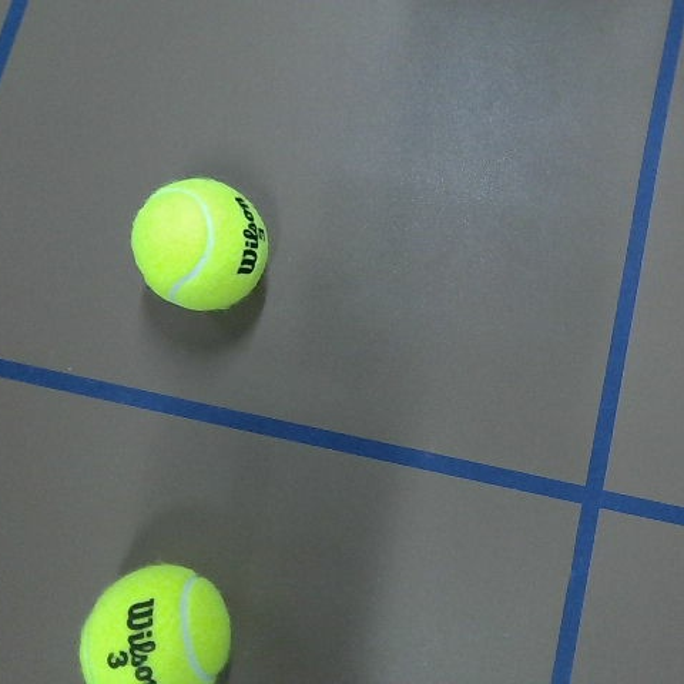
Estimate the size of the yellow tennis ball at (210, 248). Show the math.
Physical size ≈ 6.6 cm
Edge pixels: (139, 213), (260, 274)
Size in the image = √((260 - 139)² + (274 - 213)²) = 136 px
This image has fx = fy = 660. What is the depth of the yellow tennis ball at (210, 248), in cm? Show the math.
Distance = focal length · physical size / size in the image = 660 · 6.6 / 136 = 32.0 cm
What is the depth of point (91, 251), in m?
0.383
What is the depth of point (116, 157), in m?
0.392
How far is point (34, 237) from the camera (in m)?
0.384
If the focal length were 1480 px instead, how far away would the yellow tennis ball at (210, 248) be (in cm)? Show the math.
Distance = focal length · physical size / size in the image = 1480 · 6.6 / 136 = 71.8 cm
